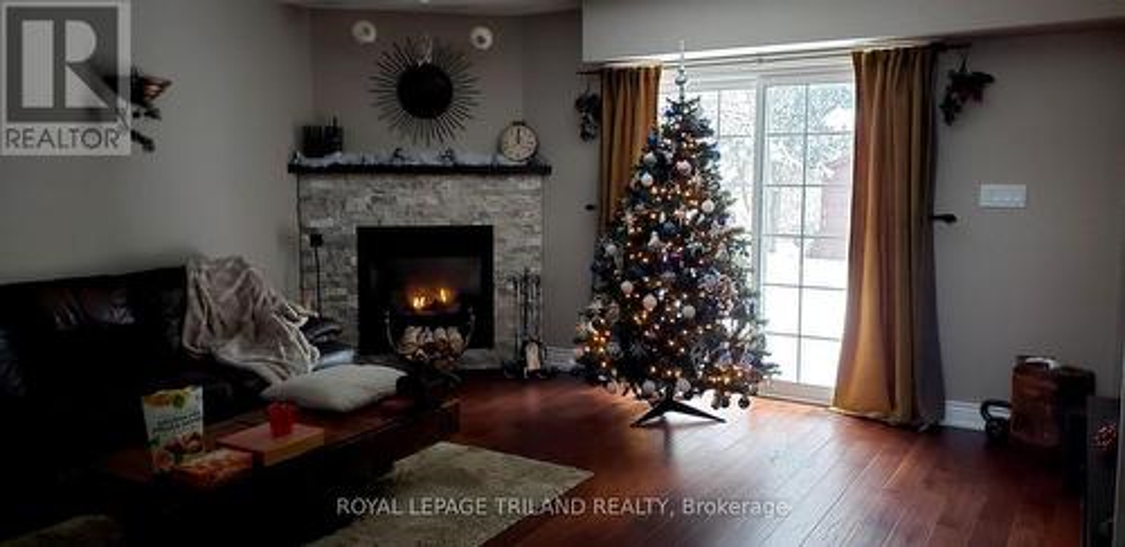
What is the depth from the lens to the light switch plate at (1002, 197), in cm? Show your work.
Opposite edges: (978, 196), (1026, 196)
Real size across the view: about 26.4 cm
Size in the image = 1026 - 978 = 48 px
Focal length: about 800 px
Depth = focal length * real size / size in the image = 800 * 26.4 / 48 = 440.0 cm
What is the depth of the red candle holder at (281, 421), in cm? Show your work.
Opposite edges: (280, 401), (280, 437)
Real size across the view: about 12.5 cm
Size in the image = 437 - 401 = 36 px
Depth = focal length * real size / size in the image = 800 * 12.5 / 36 = 277.8 cm
